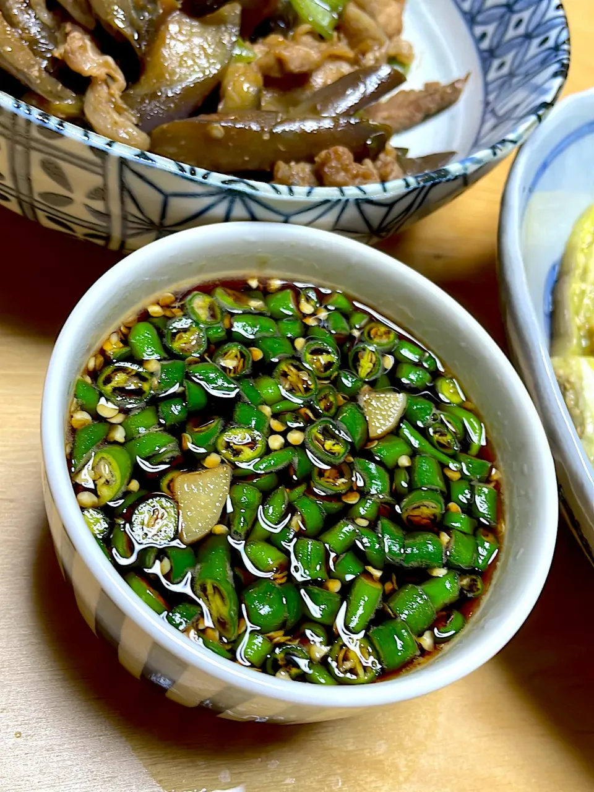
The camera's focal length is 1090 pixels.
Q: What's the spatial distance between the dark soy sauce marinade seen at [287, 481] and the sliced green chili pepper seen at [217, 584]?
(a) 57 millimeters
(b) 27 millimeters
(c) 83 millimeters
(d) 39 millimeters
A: b
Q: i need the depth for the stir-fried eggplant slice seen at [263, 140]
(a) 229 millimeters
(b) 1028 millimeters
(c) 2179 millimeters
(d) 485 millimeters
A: a
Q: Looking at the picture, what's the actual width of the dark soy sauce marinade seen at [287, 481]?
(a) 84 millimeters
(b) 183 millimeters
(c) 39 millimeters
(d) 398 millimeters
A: a
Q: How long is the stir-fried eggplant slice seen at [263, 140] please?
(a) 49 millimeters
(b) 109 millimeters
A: a
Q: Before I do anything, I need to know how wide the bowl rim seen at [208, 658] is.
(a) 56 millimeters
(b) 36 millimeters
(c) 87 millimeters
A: c
